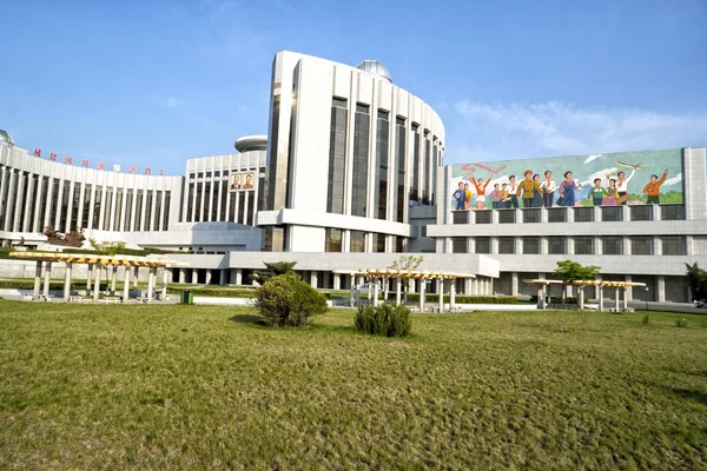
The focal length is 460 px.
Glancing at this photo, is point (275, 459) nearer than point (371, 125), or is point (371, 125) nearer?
point (275, 459)

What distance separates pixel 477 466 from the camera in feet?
20.5

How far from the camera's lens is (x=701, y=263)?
53.0 meters

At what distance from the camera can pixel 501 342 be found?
54.3 feet

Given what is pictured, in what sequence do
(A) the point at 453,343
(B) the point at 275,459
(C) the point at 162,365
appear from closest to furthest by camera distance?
1. (B) the point at 275,459
2. (C) the point at 162,365
3. (A) the point at 453,343

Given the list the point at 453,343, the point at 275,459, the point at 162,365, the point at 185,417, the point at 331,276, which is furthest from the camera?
the point at 331,276

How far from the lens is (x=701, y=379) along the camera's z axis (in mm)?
11203

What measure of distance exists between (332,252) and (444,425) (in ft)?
173

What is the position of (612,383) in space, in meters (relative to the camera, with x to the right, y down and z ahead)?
(6.01, 3.44, 10.66)

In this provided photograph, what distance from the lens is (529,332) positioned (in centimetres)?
1991

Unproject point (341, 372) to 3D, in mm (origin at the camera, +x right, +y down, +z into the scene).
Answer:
(-291, 3231, 10797)

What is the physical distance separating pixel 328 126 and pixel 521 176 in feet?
91.0

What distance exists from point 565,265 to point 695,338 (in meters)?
23.7

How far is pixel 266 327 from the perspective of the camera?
59.0ft

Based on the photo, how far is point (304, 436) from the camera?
7.08 metres

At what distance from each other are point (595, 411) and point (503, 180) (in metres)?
59.0

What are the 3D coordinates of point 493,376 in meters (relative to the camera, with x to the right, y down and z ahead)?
(3.34, 3.37, 10.98)

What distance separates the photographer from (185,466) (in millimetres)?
6031

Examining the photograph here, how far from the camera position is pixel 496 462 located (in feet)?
21.0

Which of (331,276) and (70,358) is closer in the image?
(70,358)

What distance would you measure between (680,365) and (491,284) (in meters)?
49.6

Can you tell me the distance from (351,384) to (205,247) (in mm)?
74574

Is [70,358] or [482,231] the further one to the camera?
[482,231]
